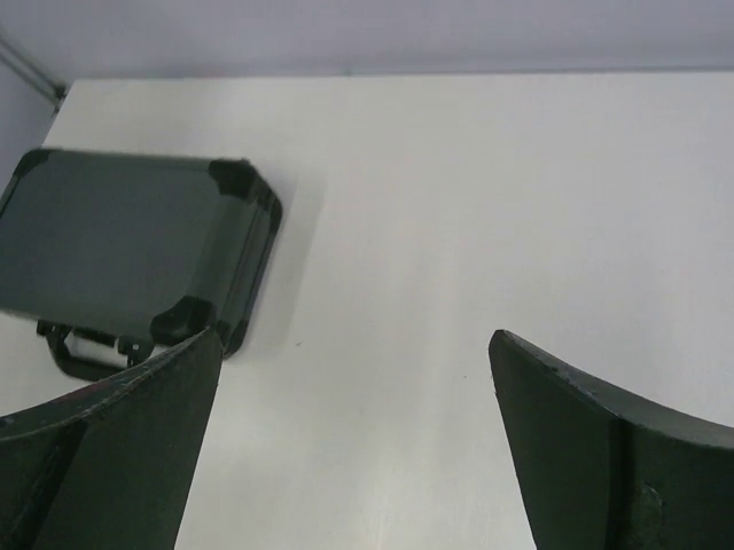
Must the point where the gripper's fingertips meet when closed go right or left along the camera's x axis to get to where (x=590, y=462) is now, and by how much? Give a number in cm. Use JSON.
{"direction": "right", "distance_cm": 4.7}

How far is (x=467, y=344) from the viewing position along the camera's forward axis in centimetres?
45.6

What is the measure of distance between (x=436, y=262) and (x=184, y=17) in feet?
1.556

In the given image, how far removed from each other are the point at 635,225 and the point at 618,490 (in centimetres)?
46.0

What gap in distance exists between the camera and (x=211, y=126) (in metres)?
0.645

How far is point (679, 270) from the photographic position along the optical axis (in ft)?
1.430

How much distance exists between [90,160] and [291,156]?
0.241m

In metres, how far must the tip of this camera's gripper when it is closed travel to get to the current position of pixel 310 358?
0.350

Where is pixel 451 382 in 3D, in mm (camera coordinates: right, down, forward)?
(84, 103, 446)

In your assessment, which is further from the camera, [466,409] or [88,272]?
[88,272]

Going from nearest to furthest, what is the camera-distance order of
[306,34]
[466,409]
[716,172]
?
1. [466,409]
2. [716,172]
3. [306,34]

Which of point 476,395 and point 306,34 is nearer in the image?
point 476,395

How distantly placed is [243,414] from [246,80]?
1.569 ft

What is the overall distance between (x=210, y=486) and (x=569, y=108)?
583mm

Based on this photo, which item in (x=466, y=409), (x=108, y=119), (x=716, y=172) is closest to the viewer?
(x=466, y=409)

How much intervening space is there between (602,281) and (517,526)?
0.246 m

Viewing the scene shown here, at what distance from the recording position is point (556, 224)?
480 mm

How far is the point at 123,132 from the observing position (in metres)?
0.682

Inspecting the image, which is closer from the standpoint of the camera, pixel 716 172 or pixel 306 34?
pixel 716 172

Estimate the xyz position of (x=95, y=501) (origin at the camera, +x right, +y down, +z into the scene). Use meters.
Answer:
(-0.048, 0.039, 0.078)

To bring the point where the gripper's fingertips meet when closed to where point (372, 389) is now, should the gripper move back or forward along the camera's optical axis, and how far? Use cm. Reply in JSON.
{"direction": "forward", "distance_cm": 31.2}

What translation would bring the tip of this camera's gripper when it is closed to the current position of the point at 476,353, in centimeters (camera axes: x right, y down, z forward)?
(11.4, 5.5, 30.2)

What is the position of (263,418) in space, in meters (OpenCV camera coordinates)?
(-0.110, 0.149, 0.476)

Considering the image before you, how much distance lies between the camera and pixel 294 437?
1.515ft

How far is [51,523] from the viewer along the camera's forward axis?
6.8cm

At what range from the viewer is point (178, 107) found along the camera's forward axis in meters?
0.675

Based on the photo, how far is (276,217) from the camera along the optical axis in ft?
1.779
